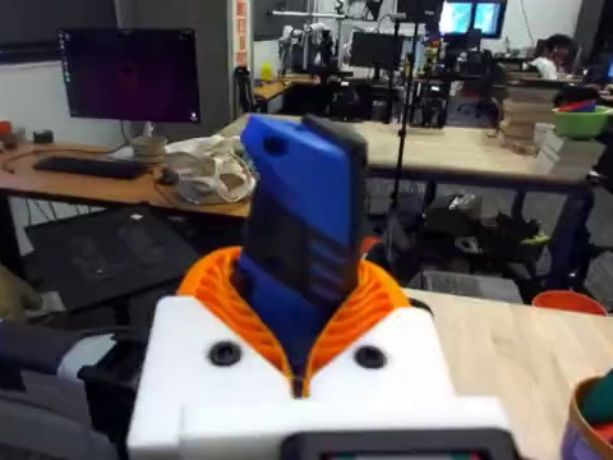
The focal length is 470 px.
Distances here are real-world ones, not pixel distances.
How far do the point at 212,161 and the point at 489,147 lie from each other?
4.541ft

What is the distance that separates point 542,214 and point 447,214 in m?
1.18

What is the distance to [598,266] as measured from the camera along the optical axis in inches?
101.24

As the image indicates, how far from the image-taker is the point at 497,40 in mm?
5817

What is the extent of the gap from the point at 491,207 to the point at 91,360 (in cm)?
289.7

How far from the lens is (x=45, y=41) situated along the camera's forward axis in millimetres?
2331

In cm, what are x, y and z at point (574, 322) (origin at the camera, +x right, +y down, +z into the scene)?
(47.9, 16.6, 86.1)

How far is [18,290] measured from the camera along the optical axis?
1.46m

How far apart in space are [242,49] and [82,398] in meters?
3.31

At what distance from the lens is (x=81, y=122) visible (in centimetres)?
261.7

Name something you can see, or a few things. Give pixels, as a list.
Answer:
- screwdriver [300,243]

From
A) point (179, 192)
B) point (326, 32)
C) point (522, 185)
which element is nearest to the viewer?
point (179, 192)

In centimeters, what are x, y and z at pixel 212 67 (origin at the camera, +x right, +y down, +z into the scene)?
(-62.8, -109.0, 308.0)

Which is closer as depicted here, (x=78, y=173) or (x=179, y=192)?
(x=179, y=192)

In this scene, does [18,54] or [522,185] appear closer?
[522,185]

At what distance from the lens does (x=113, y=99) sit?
174.3 cm

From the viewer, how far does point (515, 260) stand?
2.46 meters

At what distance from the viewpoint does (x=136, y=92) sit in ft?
5.58
